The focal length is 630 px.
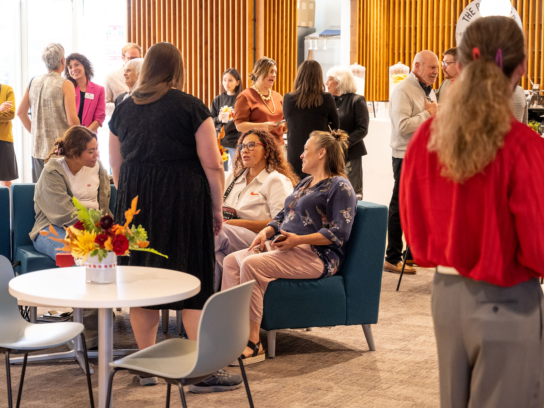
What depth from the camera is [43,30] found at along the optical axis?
9556 millimetres

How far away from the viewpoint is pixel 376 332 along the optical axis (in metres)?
3.80

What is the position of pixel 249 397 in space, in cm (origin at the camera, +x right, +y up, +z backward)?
(-8, -69, -225)

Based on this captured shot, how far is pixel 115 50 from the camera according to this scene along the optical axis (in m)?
9.61

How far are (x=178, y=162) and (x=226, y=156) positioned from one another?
5.25ft

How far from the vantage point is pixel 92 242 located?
7.52ft

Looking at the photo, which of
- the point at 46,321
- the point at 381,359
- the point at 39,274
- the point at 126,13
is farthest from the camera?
the point at 126,13

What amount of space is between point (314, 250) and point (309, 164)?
0.48 m

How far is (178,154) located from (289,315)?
1.12m

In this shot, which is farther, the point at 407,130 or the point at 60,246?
the point at 407,130

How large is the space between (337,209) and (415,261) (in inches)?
64.2

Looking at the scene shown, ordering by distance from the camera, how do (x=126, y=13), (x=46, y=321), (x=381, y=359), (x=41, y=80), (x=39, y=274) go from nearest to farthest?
(x=39, y=274), (x=381, y=359), (x=46, y=321), (x=41, y=80), (x=126, y=13)

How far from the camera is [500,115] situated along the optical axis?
1.41 metres

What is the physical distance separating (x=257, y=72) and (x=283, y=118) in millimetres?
479

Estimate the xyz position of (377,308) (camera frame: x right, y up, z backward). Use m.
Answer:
(0.58, -0.57, -3.46)

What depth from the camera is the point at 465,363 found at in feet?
5.02

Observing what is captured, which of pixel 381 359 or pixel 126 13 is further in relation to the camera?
pixel 126 13

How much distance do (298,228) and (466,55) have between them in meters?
1.96

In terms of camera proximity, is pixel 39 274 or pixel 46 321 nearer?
pixel 39 274

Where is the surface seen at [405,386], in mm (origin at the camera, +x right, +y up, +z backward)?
(626, -851, -2963)

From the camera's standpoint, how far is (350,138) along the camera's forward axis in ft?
17.8

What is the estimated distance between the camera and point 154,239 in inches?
107

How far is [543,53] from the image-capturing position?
30.1 feet
